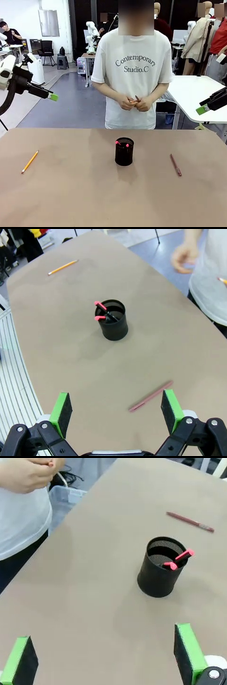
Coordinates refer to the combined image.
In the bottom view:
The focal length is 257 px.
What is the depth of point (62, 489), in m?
1.93
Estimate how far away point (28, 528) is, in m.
0.68
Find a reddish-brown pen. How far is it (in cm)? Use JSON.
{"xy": [191, 522], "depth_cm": 67.5}
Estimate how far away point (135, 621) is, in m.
0.50
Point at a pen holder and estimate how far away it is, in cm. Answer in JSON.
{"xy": [162, 569], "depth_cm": 46.1}
